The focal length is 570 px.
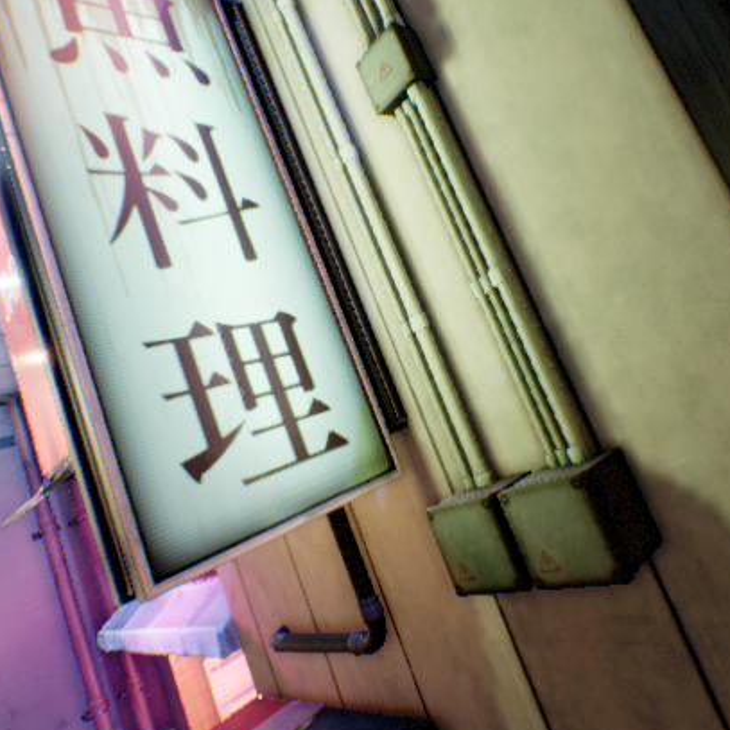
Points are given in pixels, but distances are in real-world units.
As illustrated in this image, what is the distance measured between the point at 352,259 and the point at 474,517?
64.0 inches

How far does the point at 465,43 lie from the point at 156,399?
2094 mm

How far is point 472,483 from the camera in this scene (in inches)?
117

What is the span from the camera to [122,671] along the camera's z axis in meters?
8.88

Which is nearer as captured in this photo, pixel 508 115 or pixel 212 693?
pixel 508 115

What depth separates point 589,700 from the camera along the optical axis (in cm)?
282

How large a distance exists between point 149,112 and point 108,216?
2.25 ft

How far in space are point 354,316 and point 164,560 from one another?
177 centimetres

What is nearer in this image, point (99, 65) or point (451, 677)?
point (99, 65)

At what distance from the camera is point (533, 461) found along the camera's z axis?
9.07ft

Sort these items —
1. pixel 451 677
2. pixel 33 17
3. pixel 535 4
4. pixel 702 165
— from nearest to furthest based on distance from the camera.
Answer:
1. pixel 702 165
2. pixel 535 4
3. pixel 33 17
4. pixel 451 677

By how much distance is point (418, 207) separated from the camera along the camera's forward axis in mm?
2946

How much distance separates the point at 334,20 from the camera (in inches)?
122

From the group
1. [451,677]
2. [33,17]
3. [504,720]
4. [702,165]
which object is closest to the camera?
[702,165]

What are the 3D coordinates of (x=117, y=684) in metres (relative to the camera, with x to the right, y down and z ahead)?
(-3.56, 4.58, 8.79)

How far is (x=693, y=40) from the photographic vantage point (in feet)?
8.61

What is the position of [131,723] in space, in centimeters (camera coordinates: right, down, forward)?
(-332, 511, 874)

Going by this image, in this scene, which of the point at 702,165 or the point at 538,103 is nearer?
the point at 702,165

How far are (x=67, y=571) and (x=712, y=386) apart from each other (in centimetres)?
891

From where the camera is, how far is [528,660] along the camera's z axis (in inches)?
120

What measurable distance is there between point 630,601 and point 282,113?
3263 mm

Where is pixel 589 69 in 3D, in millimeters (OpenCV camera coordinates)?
(899, -1186, 2185)

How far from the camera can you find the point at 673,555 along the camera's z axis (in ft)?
7.78
